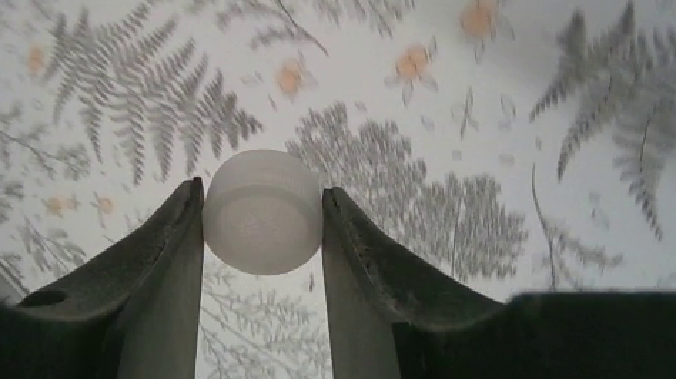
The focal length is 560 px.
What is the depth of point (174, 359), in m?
0.094
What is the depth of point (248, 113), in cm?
30.1
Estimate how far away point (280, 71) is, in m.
0.293
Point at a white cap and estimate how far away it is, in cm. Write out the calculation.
Pixel: (261, 211)
Edge pixels: (262, 150), (262, 274)
Size in the image = 274 − 150 = 124 px
Real size ≈ 3.3 cm
Depth = focal length × real size ÷ size in the image = 560 × 3.3 ÷ 124 = 14.9 cm
